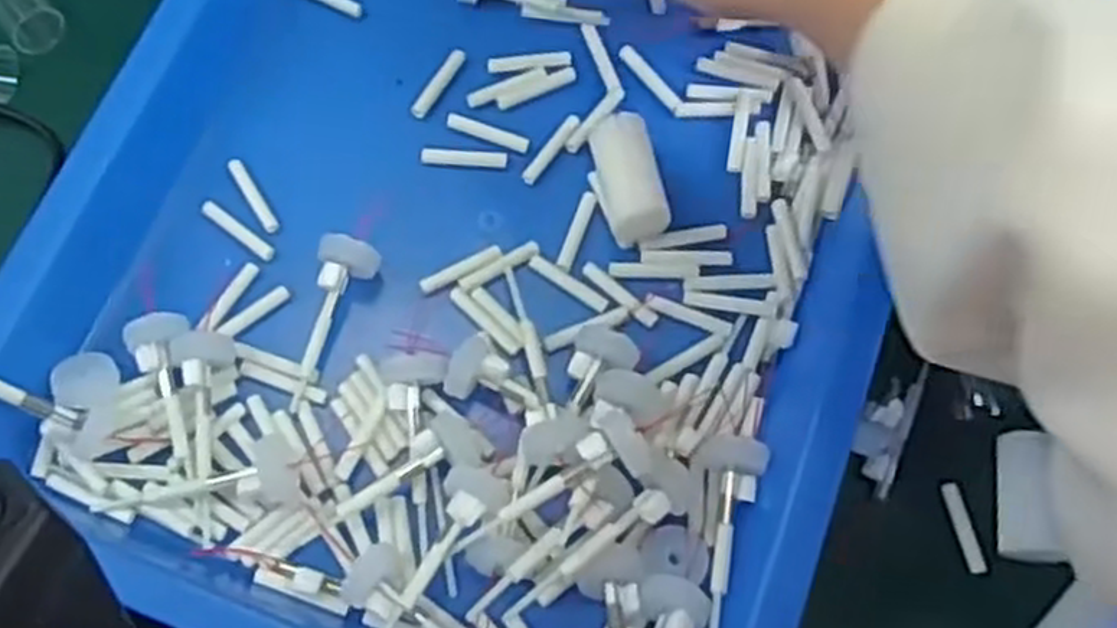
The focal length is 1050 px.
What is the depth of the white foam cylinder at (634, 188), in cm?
36.2
